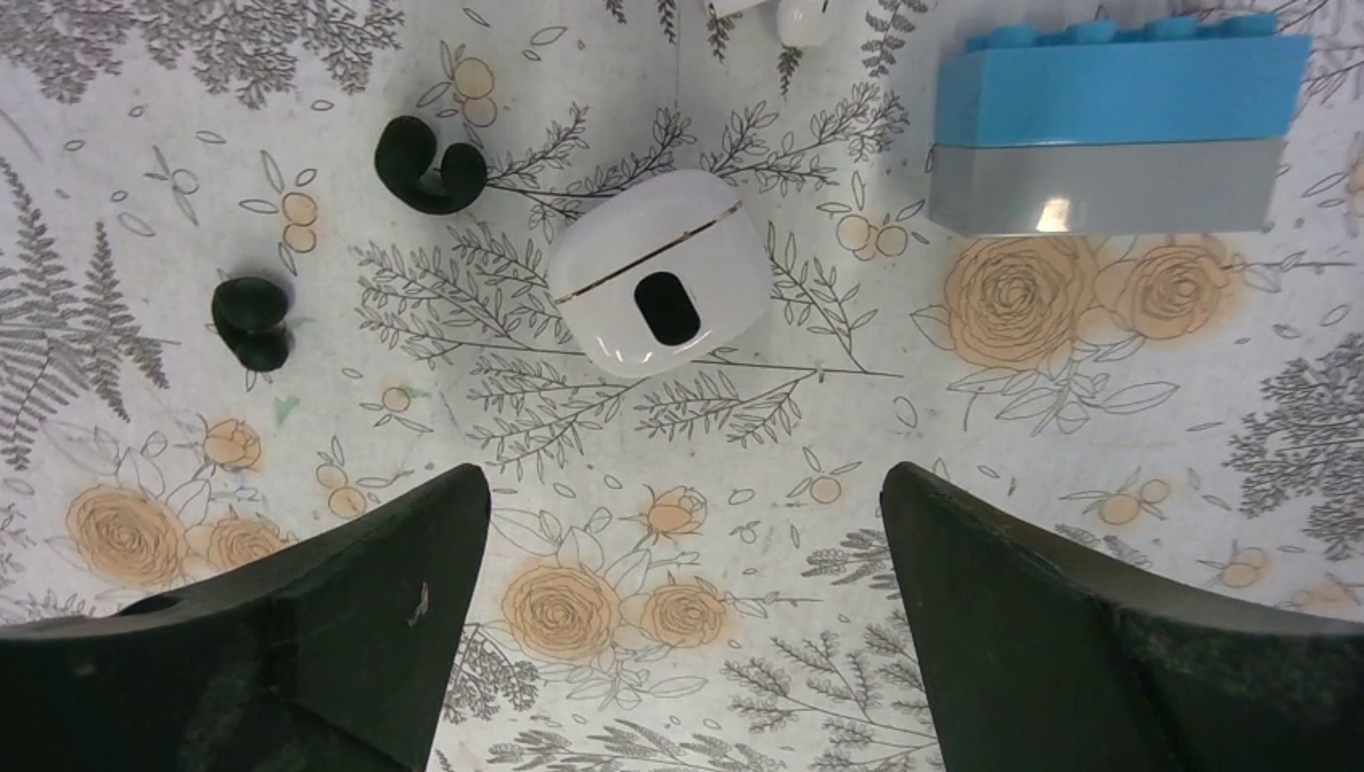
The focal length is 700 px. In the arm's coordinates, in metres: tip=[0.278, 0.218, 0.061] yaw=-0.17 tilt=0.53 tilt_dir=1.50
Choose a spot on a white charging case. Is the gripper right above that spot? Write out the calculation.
White charging case: at (660, 274)
Going straight down, the gripper lands at: (698, 391)
Offset right in the picture ≈ -0.008 m
Offset up in the picture ≈ 0.038 m
Picture right, in the arm's axes = (cos(yaw), sin(yaw)) = (cos(-0.17), sin(-0.17)) = (0.986, -0.169)
Picture up, in the arm's axes = (-sin(yaw), cos(yaw)) = (0.169, 0.986)
Move = offset right × picture right + offset up × picture up = -0.008 × (0.986, -0.169) + 0.038 × (0.169, 0.986) = (-0.001, 0.039) m
Goal = tip + move = (0.278, 0.218) + (-0.001, 0.039) = (0.277, 0.257) m
Length of the move = √((-0.001)² + 0.039²) = 0.039 m
Lined up (within 0.02 m)? 0.039 ≥ 0.02, so no
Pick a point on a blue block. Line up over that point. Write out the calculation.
Blue block: at (1181, 81)
Going straight down, the gripper lands at: (698, 391)
Offset right in the picture ≈ 0.101 m
Offset up in the picture ≈ 0.079 m
Picture right, in the arm's axes = (cos(yaw), sin(yaw)) = (cos(-0.17), sin(-0.17)) = (0.986, -0.169)
Picture up, in the arm's axes = (-sin(yaw), cos(yaw)) = (0.169, 0.986)
Move = offset right × picture right + offset up × picture up = 0.101 × (0.986, -0.169) + 0.079 × (0.169, 0.986) = (0.113, 0.061) m
Goal = tip + move = (0.278, 0.218) + (0.113, 0.061) = (0.391, 0.279) m
Length of the move = √(0.113² + 0.061²) = 0.128 m
Lined up before the move (within 0.02 m)? 0.128 ≥ 0.02, so no
